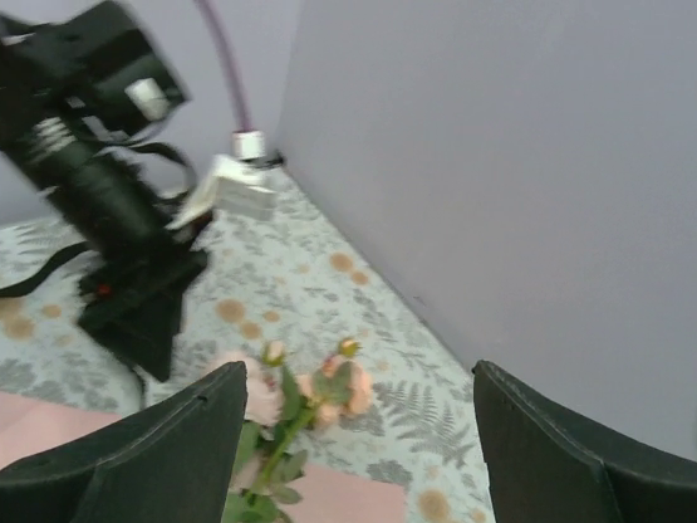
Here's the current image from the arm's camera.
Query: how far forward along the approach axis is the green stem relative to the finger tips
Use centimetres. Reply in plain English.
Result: Around 18.4 centimetres forward.
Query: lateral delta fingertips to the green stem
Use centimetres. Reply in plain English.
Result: That's 6.1 centimetres left.
